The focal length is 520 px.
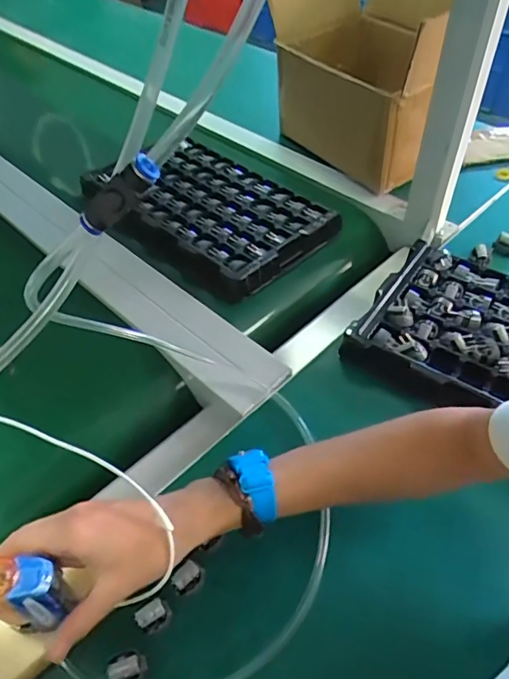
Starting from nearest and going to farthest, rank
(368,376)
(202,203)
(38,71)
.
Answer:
(368,376) < (202,203) < (38,71)

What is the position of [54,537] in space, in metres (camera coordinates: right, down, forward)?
(-0.137, 0.136, 0.360)

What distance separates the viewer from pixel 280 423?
533 millimetres

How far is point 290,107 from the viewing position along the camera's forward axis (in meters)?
0.871

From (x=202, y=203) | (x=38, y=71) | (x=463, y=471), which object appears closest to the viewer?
(x=463, y=471)

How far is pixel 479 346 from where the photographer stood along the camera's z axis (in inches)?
21.69

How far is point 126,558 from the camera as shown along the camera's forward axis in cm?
36.2

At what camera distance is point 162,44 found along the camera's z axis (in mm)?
239

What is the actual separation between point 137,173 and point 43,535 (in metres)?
0.259

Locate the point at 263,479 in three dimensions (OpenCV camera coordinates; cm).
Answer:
(0.7, 10.4, 39.1)

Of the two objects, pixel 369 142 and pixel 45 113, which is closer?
pixel 369 142

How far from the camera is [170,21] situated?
0.236 m

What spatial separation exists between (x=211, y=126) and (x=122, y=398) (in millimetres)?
561

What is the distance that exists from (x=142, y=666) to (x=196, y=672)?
4.1cm

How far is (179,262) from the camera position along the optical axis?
68.2 cm

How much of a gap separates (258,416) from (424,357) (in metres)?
0.184

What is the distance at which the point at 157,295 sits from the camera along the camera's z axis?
0.656m

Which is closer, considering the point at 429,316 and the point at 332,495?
the point at 332,495

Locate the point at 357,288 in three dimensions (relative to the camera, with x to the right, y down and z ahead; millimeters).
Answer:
(143, -71, 726)

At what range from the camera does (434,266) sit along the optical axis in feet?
2.088

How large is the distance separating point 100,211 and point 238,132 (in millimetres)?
724

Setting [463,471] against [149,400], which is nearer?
[463,471]

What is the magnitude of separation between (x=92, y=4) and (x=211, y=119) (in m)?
0.805
